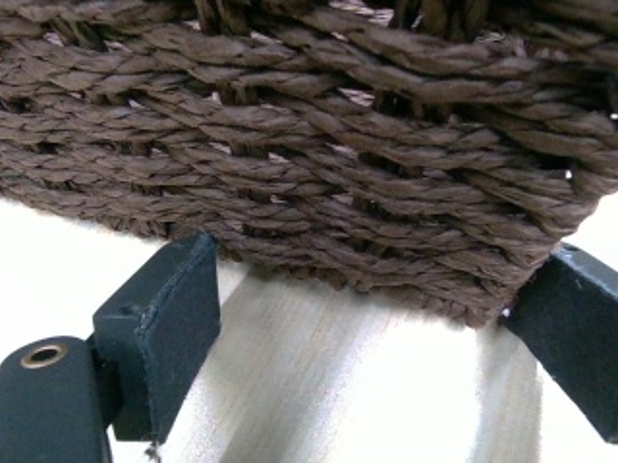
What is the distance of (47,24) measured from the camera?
0.070 meters

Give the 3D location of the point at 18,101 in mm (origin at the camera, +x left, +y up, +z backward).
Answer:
(59, 27, -88)

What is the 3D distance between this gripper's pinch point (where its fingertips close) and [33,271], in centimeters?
8.8

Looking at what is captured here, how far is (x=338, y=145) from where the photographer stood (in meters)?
0.070

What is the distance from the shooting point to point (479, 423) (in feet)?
0.298

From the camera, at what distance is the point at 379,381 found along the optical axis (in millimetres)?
97

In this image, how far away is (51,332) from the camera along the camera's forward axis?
0.342 feet

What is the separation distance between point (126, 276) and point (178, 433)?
4.2cm

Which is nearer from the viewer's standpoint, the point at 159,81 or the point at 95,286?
the point at 159,81

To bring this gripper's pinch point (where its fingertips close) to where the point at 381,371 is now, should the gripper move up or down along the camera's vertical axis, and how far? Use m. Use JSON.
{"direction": "down", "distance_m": 0.025}

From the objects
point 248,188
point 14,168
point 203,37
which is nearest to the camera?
point 203,37

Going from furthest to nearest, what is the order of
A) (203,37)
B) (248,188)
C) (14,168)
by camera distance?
(14,168) → (248,188) → (203,37)

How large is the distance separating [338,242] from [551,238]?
0.132 feet

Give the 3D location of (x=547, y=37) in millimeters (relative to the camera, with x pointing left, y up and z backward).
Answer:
(-25, 21, -43)

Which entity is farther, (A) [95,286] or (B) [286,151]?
(A) [95,286]

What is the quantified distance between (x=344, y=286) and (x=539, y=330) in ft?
0.154

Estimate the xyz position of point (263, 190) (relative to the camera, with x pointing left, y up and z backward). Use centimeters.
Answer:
(0.8, 0.8, -8.0)

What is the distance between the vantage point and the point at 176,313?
0.066 m

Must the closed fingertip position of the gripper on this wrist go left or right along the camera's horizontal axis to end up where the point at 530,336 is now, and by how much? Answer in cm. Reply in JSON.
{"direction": "right", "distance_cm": 2.8}

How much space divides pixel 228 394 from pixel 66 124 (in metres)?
0.067

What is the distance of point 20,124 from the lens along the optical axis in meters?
0.091

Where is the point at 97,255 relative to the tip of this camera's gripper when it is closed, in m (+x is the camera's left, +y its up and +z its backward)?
(0.072, 0.001, -0.002)

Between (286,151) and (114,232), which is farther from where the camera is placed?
(114,232)

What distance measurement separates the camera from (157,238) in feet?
0.358

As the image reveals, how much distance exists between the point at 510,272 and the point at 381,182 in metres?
0.026

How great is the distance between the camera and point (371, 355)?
0.327ft

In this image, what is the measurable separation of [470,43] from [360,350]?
2.85 inches
